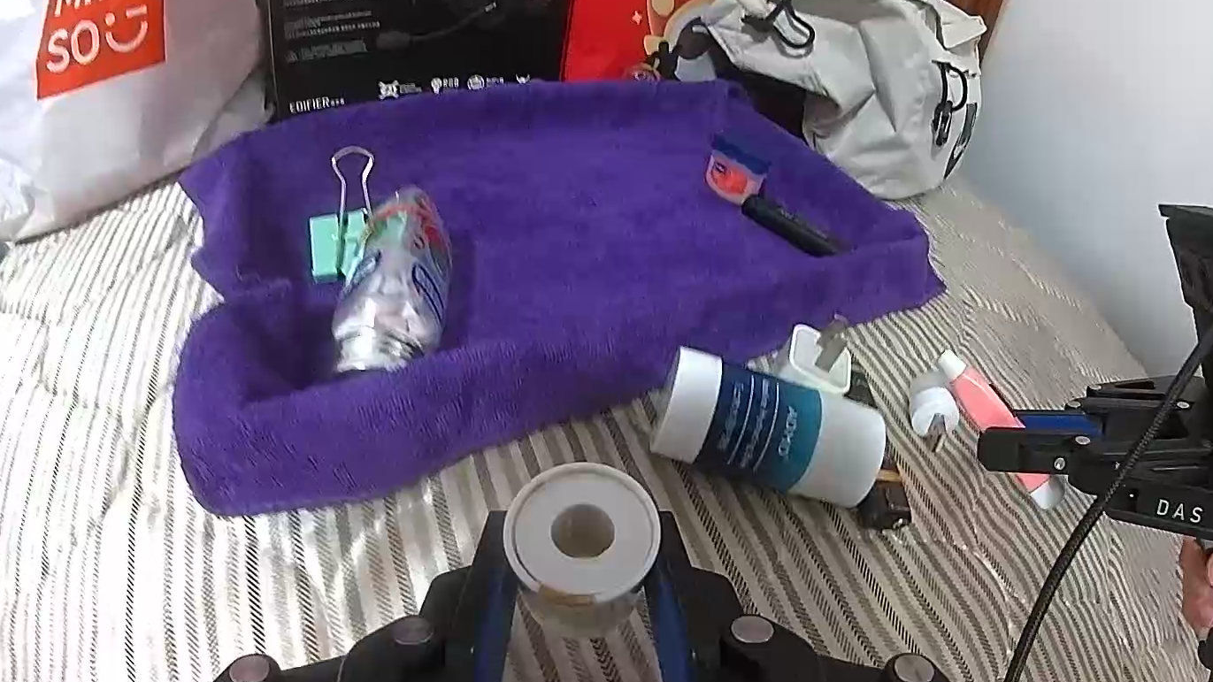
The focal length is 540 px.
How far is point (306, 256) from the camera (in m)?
0.215
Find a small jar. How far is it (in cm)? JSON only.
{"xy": [734, 174], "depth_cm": 28.4}
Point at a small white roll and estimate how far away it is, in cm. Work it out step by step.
Position in the image: (584, 532)
Edges: (507, 513), (645, 577)
Size in the image = √((645 − 507)² + (577 − 513)²) = 152 px
Physical size ≈ 2.9 cm
Distance from the camera = focal length × physical size ÷ size in the image = 540 × 2.9 ÷ 152 = 10.3 cm
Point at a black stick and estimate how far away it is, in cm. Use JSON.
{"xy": [792, 227], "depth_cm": 27.2}
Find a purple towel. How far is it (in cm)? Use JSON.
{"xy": [588, 236], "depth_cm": 25.0}
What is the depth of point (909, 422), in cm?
21.0
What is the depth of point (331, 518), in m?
0.151
